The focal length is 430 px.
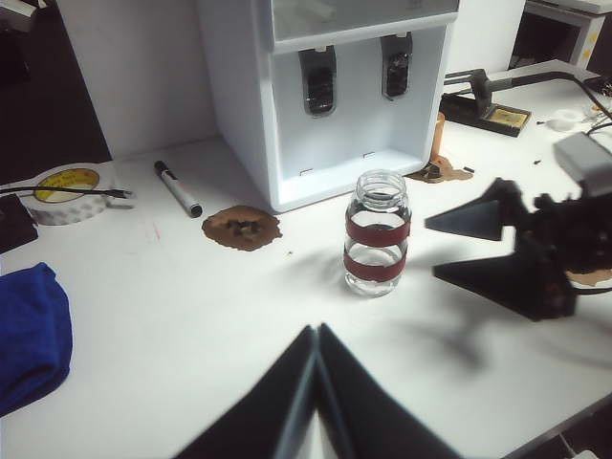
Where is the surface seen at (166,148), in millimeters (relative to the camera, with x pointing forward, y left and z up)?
(773, 262, 147)

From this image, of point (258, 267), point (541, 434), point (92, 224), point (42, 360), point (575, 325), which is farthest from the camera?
point (92, 224)

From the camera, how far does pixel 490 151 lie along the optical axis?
710 mm

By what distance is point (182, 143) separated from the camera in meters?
0.784

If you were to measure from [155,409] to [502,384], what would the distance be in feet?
1.049

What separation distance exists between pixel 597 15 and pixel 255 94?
52.48 inches

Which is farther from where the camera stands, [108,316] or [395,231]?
[108,316]

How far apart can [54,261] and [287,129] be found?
1.138 ft

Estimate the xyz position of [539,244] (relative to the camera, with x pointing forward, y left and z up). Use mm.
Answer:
(340, -176, -10)

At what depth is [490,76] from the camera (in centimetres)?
95.9

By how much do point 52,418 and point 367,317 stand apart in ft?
1.031

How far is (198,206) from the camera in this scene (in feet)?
1.999

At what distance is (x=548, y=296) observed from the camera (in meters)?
0.323

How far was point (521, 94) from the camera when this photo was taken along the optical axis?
2.889 ft

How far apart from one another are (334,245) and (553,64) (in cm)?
80.5

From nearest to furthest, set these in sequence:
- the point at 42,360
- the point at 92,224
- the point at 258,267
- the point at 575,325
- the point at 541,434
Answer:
the point at 541,434 < the point at 42,360 < the point at 575,325 < the point at 258,267 < the point at 92,224

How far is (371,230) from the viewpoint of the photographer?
1.366 feet

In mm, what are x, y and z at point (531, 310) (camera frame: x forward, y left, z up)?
(333, -165, -60)

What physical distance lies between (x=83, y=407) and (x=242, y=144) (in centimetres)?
40.0

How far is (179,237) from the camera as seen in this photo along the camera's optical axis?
581 mm

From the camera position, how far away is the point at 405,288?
492mm

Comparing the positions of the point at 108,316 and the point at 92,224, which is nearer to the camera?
the point at 108,316

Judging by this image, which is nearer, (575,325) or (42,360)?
(42,360)
